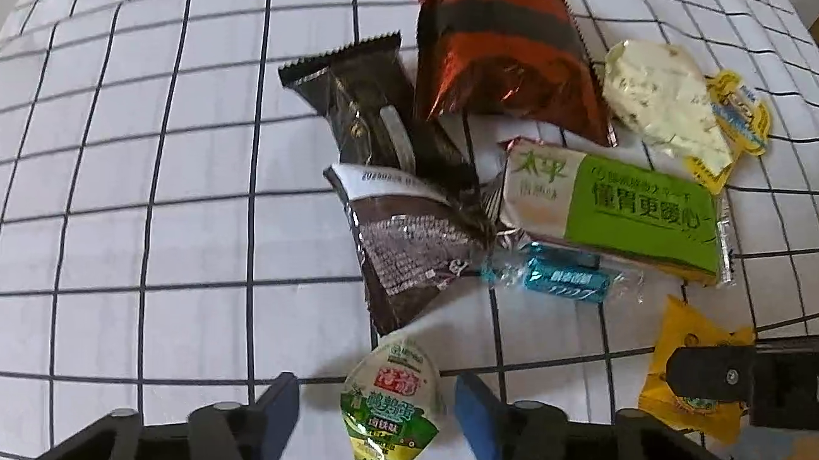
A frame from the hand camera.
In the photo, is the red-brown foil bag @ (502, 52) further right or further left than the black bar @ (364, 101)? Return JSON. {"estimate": "right"}
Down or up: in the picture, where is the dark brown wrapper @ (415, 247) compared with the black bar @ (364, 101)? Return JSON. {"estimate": "down"}
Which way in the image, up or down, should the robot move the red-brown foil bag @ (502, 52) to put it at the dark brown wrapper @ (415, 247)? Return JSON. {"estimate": "down"}
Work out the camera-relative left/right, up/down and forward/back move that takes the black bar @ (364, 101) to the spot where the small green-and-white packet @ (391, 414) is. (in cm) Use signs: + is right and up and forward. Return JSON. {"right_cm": 1.0, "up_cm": -11.1, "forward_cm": -2.0}
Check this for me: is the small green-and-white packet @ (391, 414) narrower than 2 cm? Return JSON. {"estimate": false}
